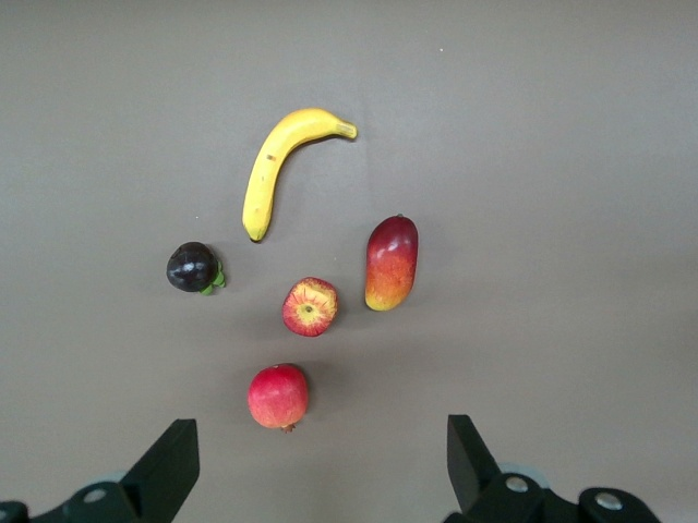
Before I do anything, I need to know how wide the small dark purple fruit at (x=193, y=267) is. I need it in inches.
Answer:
approximately 2 in
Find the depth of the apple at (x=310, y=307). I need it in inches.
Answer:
approximately 20 in
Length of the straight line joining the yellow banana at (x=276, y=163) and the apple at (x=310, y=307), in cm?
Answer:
approximately 18 cm
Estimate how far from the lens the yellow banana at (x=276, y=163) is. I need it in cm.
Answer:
approximately 51 cm
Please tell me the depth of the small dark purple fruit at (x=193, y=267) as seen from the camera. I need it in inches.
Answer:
approximately 20 in
